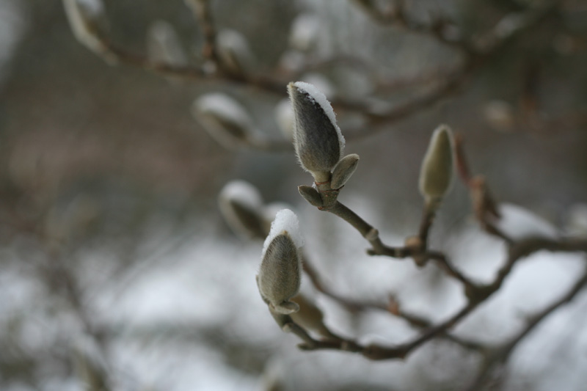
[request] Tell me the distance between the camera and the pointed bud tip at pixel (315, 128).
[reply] From the lens, the pointed bud tip at pixel (315, 128) is about 18.9 centimeters away.
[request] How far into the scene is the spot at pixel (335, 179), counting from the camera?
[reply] The distance between the lens and the spot at pixel (335, 179) is 19.4 centimeters.
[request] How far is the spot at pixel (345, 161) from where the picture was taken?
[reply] By my estimate, the spot at pixel (345, 161) is 19.4 centimeters from the camera.
